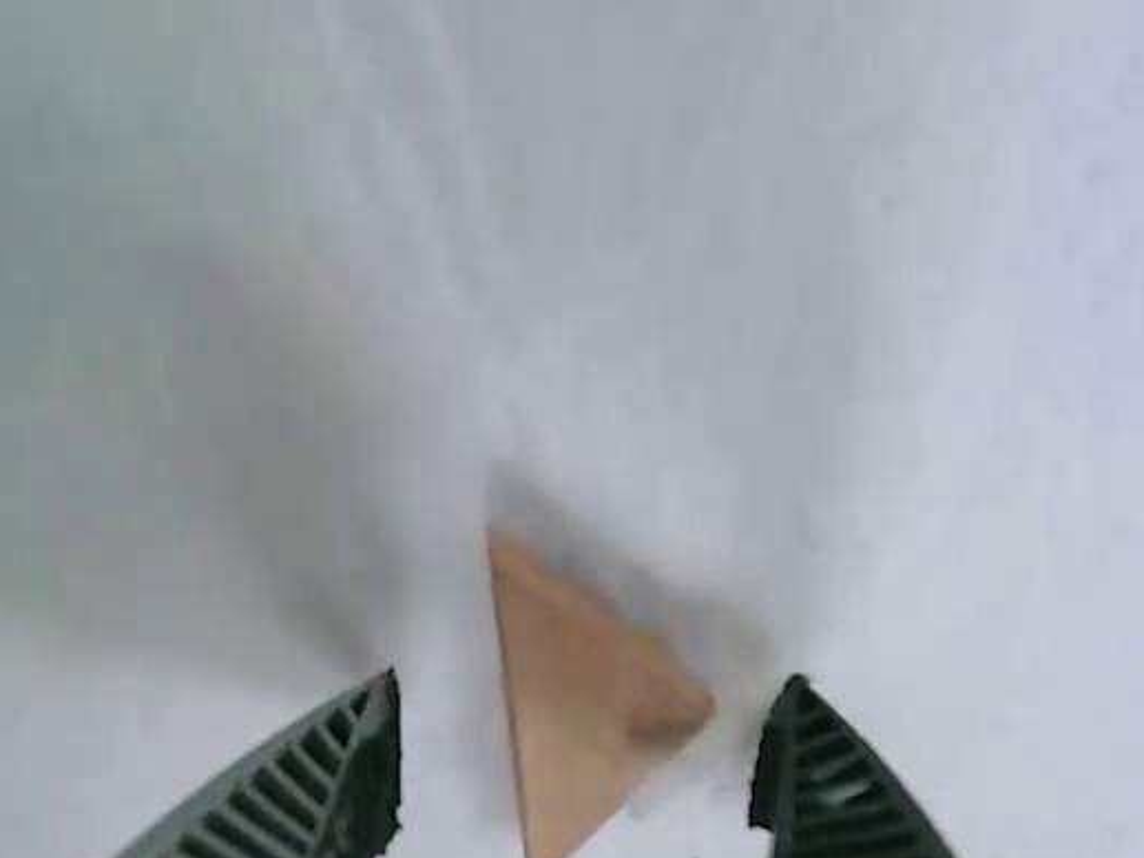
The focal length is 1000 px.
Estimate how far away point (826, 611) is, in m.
0.129
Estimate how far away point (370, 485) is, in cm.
12.2
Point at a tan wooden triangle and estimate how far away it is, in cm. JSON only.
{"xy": [578, 733], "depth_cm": 13.2}
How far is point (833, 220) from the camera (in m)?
0.110
